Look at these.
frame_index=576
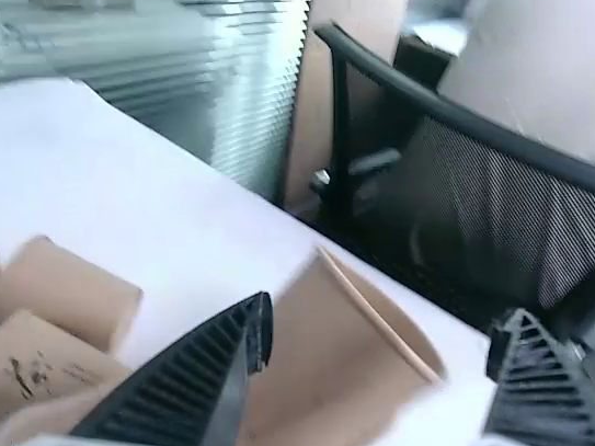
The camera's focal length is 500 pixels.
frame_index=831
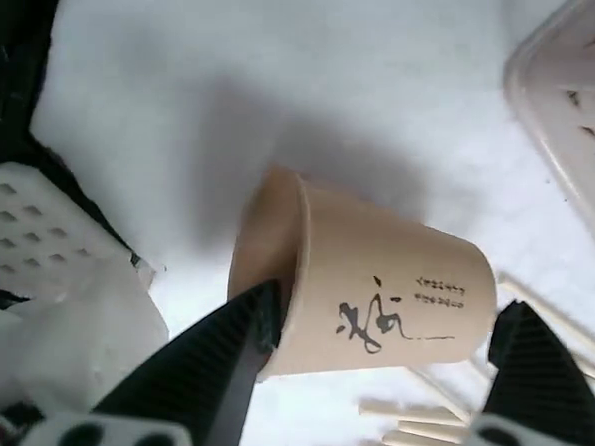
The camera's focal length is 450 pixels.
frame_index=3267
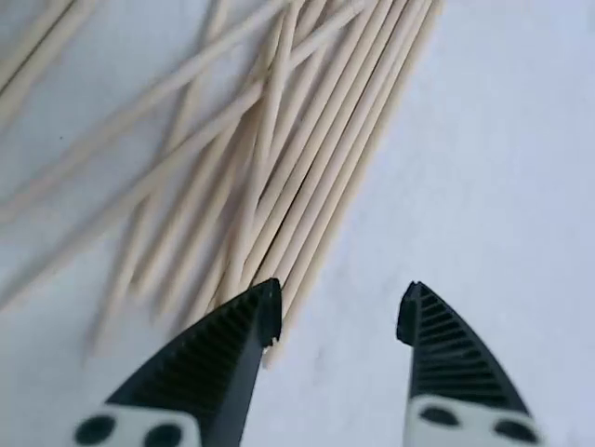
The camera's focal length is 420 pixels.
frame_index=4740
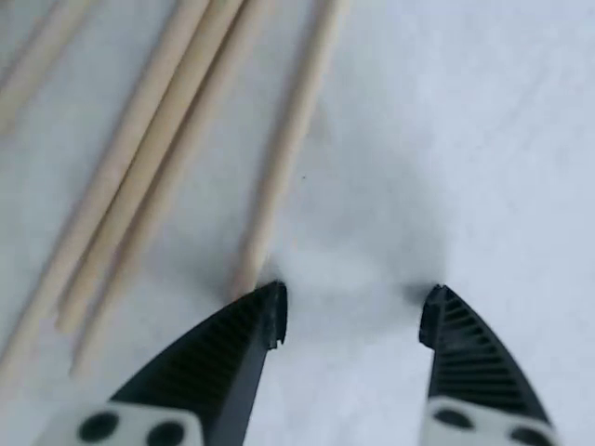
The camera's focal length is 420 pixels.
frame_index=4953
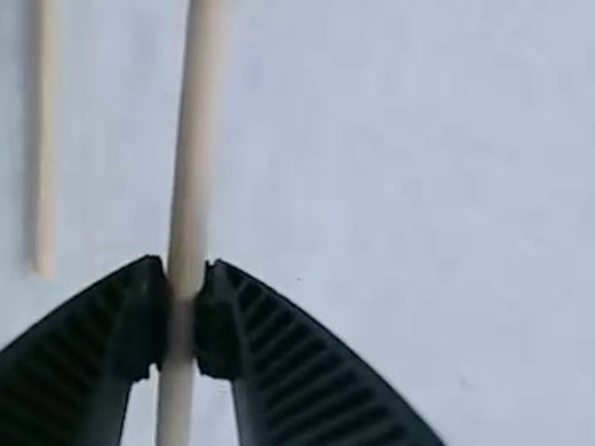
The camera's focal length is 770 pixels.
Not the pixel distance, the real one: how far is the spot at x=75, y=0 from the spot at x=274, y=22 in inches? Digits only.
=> 2.3
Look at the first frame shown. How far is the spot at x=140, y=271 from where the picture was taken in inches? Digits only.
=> 17.8
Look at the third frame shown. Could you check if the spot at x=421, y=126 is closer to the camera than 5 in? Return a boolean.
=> False
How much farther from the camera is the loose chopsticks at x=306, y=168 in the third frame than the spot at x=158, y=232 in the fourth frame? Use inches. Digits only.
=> 2.0
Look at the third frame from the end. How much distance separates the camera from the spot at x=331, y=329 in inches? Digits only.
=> 7.9
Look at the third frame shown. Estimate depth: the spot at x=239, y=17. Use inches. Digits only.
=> 6.5
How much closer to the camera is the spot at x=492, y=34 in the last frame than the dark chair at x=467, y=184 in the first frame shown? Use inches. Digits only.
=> 15.0
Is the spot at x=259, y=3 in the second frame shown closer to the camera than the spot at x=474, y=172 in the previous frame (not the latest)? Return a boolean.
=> False
